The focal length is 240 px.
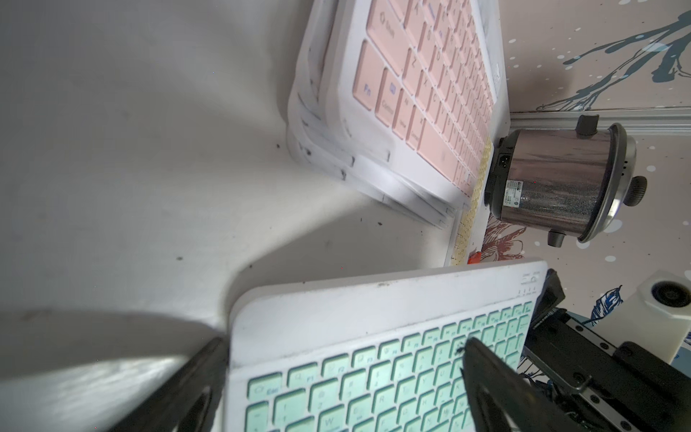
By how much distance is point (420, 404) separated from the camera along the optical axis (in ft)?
0.452

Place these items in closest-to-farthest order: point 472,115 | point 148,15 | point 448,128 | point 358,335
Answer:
point 148,15 → point 358,335 → point 448,128 → point 472,115

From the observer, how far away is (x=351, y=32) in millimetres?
77

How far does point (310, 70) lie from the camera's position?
81 mm

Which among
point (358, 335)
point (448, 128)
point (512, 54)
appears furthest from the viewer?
point (512, 54)

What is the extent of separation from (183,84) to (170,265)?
5.1cm

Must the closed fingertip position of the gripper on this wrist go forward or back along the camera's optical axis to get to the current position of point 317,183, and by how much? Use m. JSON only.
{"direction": "forward", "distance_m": 0.023}

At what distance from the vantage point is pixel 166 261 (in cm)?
7.5

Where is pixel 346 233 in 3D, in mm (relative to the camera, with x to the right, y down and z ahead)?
(2, 12, 146)

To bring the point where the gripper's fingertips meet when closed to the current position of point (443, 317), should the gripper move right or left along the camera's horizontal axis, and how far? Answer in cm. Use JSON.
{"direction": "right", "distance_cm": 5.6}

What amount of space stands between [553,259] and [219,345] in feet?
2.476

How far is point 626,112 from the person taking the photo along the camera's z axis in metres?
0.538

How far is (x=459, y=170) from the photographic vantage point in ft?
0.673

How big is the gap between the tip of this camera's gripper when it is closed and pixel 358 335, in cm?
1.4

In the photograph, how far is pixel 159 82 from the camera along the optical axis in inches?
2.56

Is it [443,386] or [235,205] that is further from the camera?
[443,386]

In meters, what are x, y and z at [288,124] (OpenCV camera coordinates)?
(-0.023, -0.033, 0.099)

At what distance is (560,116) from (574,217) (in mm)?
327

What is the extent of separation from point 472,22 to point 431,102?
3.06 inches

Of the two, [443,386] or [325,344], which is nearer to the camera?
[325,344]

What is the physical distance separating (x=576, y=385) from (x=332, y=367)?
23.5cm

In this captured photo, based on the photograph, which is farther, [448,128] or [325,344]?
[448,128]

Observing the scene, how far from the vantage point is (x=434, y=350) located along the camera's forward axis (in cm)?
13.7

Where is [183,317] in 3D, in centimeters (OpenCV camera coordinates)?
(-5.4, 3.3, 8.1)

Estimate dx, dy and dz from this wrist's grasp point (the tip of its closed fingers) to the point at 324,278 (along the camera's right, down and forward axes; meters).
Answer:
(-0.011, -0.015, 0.042)

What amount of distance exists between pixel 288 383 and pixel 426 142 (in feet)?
0.424

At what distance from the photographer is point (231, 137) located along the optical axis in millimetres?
83
